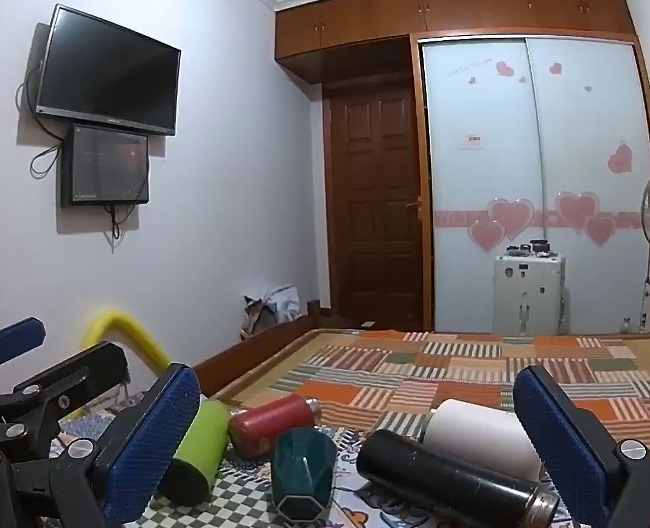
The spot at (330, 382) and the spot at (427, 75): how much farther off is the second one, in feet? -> 3.4 ft
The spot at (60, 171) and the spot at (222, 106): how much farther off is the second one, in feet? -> 3.0 ft
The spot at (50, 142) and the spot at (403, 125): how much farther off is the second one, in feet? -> 5.8 ft
